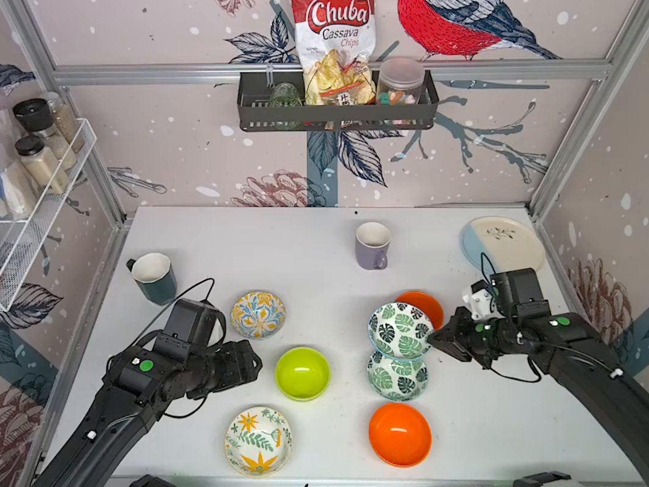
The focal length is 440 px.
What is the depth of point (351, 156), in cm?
117.8
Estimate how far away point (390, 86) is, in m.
0.834
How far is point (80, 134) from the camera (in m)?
0.891
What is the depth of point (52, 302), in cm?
98.0
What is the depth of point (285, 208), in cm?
126.0
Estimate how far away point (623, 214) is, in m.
0.942
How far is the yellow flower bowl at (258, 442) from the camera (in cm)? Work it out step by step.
True size ≈ 12.1 cm
Opposite edges: (228, 427), (288, 457)
Size in the image = sqrt((288 - 228)^2 + (457 - 427)^2) = 67 px
Depth = focal length * true size / size in the image = 440 * 12.1 / 67 = 79.5 cm
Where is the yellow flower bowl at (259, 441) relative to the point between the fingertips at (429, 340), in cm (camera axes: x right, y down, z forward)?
-31.6, 19.4, 1.6
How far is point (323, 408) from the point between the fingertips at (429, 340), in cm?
25.4
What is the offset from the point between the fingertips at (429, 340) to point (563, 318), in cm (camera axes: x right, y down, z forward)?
11.8, -7.6, -22.2
